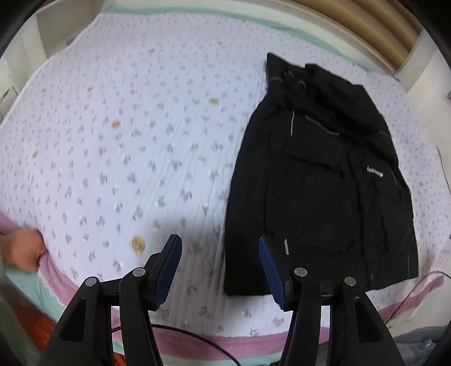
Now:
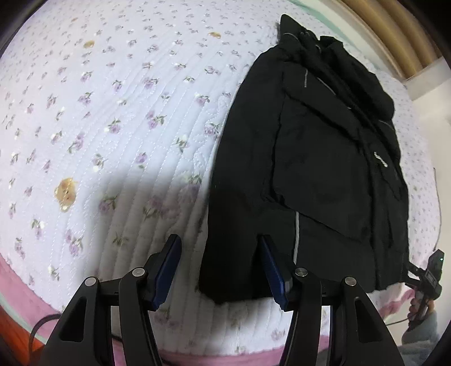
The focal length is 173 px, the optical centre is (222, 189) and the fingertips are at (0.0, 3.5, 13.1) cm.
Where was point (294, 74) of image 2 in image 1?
[279, 128]
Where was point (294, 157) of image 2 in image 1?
[278, 204]
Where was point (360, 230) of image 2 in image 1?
[346, 245]
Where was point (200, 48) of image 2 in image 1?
[205, 121]
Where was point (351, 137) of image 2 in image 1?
[333, 169]
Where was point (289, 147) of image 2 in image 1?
[276, 198]
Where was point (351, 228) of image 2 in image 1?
[336, 246]
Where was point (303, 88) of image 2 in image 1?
[288, 138]
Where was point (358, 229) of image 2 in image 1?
[345, 244]
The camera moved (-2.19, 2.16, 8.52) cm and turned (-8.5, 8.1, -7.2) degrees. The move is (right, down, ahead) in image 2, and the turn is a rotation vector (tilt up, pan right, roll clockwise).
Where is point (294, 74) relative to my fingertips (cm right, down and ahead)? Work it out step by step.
Match in image 1: (279, 128)
Lens distortion: too large to triangulate
Depth by eye ≈ 19.5 cm
Right of the camera ≈ 10.5 cm
Down from the camera ≈ -16.8 cm
From the fingertips = (right, down, depth) - fingertips = (10.5, -16.8, 19.5) - (0.0, 3.5, 13.1) = (10.5, -20.3, 6.4) cm
Between the fingers? no
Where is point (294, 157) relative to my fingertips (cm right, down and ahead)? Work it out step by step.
Match in image 1: (278, 204)
Lens distortion: small
Corrected for the turn = (278, 204) rotated by (8.5, -8.1, 7.2) degrees = (251, 183)
Parallax in x = 251 - 294 = -43 px
Pixels from centre = 251 - 222 = 29 px
Depth = (focal length * move right - pixels from centre * move ahead) / parallax = (173 * (-2.19) - 29 * 8.52) / (-43) = (-378.87 - 247.08) / (-43) = -625.95 / (-43) = 14.6 cm
Right of the camera ≈ 6.5 cm
Down from the camera ≈ -2.9 cm
From the fingertips = (right, down, depth) - fingertips = (6.5, -2.9, 14.6) - (0.0, 3.5, 13.1) = (6.5, -6.4, 1.5) cm
Between the fingers? no
